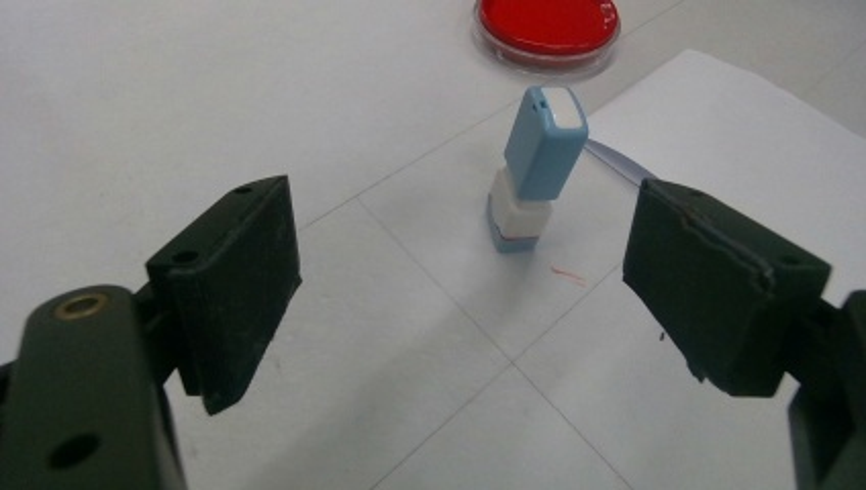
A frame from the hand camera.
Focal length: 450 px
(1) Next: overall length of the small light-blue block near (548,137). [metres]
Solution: Roughly 0.035 m.
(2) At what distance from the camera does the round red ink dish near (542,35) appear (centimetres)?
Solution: Roughly 22.8 cm.
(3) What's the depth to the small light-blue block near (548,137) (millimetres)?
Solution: Roughly 125 mm.
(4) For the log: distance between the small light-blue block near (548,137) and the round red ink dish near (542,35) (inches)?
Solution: Roughly 5.1 in.
